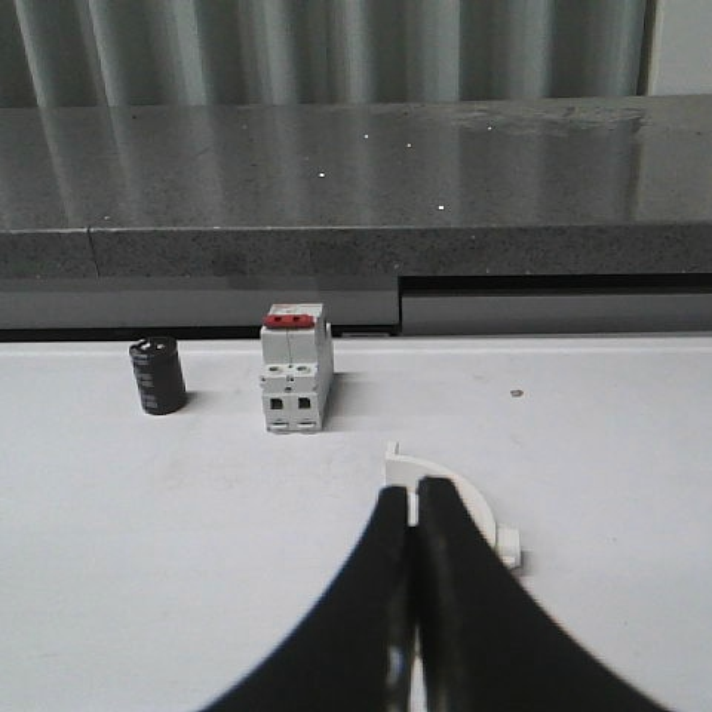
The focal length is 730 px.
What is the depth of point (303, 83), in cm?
101.3
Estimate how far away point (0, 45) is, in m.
1.005
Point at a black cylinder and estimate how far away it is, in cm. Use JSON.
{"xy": [156, 364], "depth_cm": 48.0}
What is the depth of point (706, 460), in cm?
43.3
